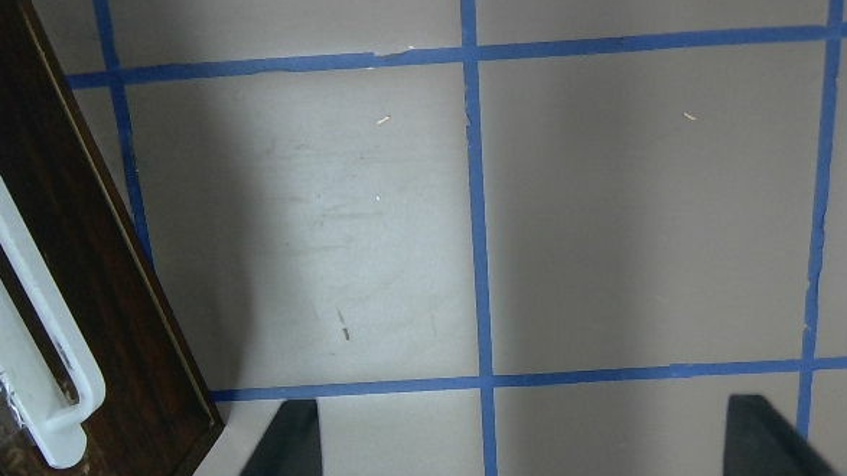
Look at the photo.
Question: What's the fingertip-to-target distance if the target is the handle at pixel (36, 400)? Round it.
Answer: Approximately 0.29 metres

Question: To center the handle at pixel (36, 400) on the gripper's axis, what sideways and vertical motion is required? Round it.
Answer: Left: 0.23 metres, down: 0.07 metres

